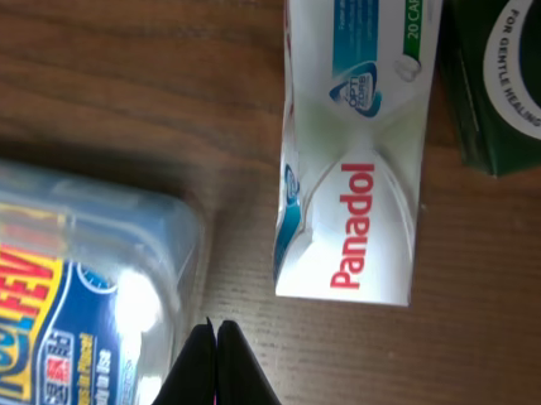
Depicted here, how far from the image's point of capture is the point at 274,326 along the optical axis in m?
0.195

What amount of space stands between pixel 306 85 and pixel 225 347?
96 mm

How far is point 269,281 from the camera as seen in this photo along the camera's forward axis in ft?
0.625

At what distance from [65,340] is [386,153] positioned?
5.85 inches

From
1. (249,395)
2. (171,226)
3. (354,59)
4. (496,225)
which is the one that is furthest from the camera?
(496,225)

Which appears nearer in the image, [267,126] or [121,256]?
[121,256]

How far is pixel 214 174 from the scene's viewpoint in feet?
0.596

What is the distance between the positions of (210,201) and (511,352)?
0.148 meters

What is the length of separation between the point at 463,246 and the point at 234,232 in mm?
97

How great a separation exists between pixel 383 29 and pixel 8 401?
0.718ft

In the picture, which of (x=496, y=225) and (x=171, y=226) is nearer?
(x=171, y=226)

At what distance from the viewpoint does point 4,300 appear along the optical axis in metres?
0.164

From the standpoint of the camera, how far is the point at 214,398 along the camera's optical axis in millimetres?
61

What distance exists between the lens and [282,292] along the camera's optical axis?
0.518 ft

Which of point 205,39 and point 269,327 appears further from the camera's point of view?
point 269,327

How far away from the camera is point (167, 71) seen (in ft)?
0.569

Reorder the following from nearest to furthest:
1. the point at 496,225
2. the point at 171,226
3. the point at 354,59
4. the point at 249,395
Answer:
the point at 249,395, the point at 354,59, the point at 171,226, the point at 496,225

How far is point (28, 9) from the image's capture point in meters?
0.169

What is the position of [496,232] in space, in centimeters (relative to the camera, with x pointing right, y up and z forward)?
(9.2, -1.3, 18.3)

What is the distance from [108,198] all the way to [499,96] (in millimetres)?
146

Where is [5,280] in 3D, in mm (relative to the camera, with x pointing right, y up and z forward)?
(-114, -34, 162)

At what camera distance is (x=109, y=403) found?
0.556 ft

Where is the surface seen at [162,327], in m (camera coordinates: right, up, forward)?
(-0.044, -0.051, 0.161)
